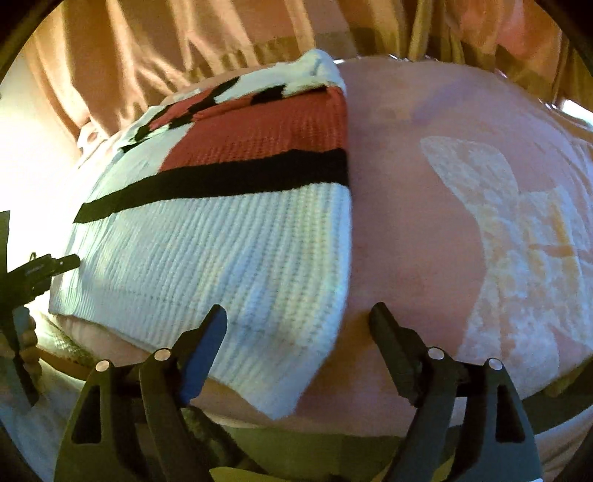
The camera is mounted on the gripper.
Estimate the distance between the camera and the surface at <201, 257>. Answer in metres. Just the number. 0.145
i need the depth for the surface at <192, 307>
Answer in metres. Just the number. 0.129
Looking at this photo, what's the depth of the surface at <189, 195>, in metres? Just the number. 0.176
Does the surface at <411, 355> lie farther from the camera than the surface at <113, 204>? no
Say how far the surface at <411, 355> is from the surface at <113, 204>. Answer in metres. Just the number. 0.327
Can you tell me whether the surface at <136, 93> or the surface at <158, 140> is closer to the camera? surface at <158, 140>
